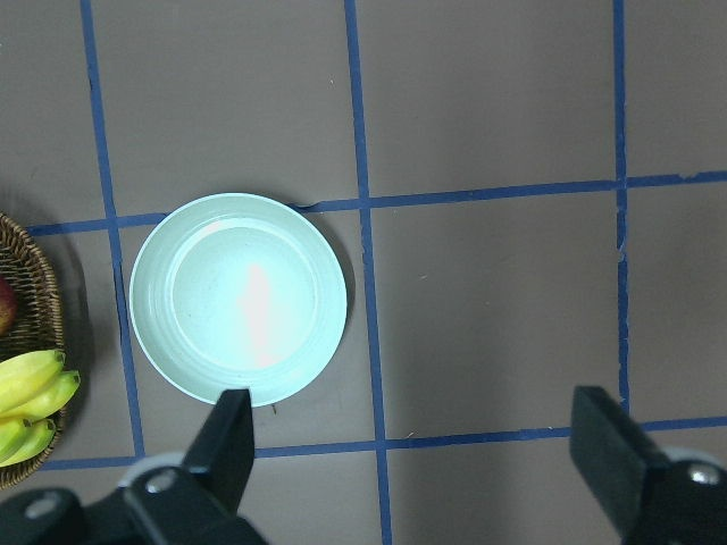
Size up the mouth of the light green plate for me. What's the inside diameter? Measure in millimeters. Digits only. 185
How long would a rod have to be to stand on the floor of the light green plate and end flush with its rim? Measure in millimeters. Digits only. 18
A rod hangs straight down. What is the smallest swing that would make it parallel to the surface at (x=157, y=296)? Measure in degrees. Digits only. 67
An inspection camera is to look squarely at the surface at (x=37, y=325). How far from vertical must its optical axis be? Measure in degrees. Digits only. 19
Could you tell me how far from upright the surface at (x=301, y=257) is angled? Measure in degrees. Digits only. 73
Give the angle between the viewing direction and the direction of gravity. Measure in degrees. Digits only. 7
